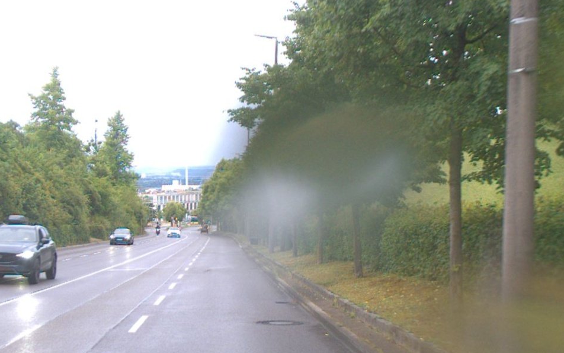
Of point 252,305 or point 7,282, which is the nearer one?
point 252,305

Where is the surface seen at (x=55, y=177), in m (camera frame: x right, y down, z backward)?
(-18.75, 0.06, -78.62)

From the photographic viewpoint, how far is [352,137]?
1527cm

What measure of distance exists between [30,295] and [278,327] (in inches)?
364

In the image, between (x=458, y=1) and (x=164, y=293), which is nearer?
(x=458, y=1)

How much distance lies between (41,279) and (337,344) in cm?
1643

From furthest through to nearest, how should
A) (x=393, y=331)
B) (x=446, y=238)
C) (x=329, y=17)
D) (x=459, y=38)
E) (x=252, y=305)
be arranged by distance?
(x=252, y=305) → (x=446, y=238) → (x=329, y=17) → (x=393, y=331) → (x=459, y=38)

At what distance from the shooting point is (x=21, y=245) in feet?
92.1

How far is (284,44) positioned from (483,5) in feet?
38.6

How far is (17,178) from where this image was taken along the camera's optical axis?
6141cm

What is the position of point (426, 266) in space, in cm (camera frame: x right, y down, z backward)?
(285, 169, -1902)

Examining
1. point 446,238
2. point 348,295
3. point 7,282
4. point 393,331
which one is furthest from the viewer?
point 7,282

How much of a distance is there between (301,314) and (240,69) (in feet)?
22.5

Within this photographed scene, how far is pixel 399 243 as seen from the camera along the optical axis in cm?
2133

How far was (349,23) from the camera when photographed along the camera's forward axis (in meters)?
13.2

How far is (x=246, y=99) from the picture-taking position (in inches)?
910

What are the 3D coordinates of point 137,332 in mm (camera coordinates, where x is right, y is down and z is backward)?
(-2306, 2359, -15031)

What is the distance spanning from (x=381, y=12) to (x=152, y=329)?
6.33m

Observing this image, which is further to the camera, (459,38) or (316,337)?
(316,337)

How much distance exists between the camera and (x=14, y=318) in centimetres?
1716

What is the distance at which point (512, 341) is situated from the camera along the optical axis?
9.06 m

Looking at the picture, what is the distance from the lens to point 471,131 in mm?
12460

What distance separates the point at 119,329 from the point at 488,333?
677 centimetres
